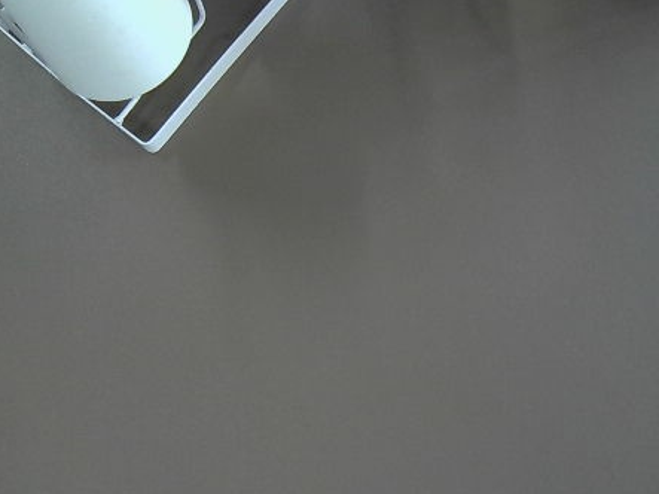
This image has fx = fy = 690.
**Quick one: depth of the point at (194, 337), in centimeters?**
39.8

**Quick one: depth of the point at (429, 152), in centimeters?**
41.1

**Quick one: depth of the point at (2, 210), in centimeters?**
42.2

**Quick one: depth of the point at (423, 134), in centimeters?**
41.3

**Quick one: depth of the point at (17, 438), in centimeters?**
39.3

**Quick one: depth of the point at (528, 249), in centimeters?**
39.5

